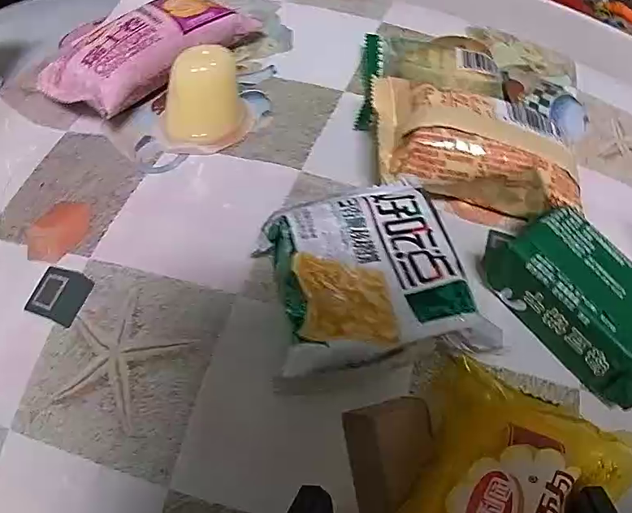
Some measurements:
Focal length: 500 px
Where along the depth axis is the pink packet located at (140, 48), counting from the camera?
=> Around 211 mm.
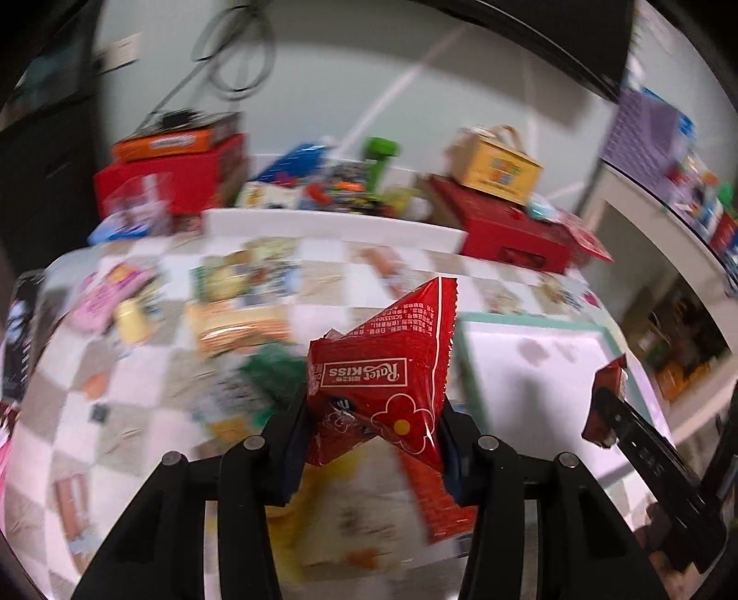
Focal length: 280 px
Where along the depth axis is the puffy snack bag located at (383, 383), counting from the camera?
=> Around 86 mm.
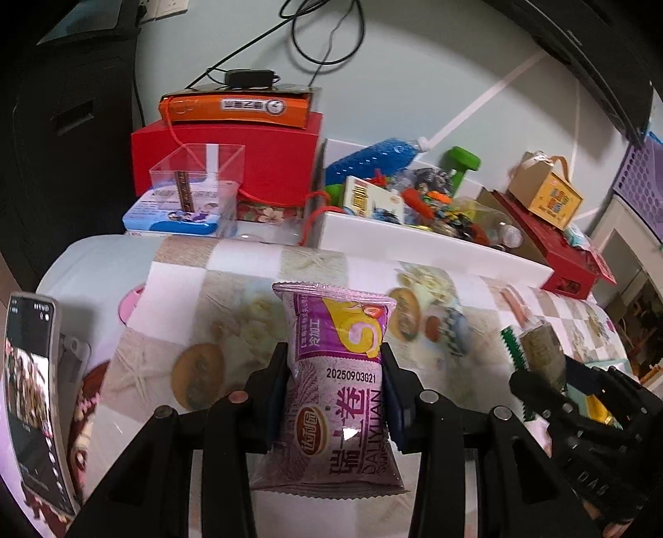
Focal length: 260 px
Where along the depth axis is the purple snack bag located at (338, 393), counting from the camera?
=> Around 82 mm.
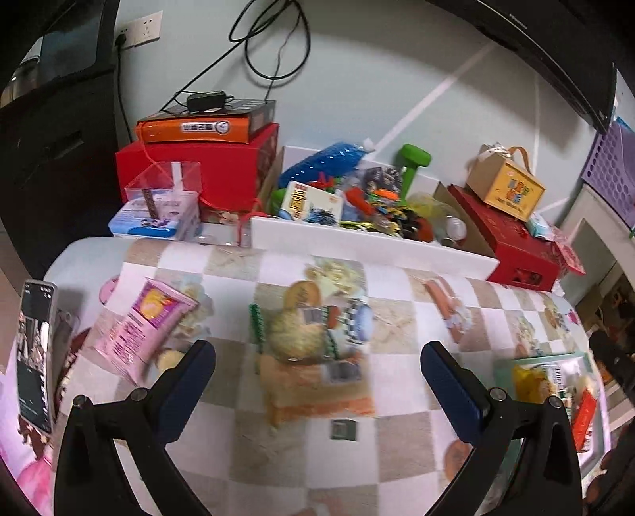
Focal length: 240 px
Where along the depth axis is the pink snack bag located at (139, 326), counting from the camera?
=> Around 169 mm.
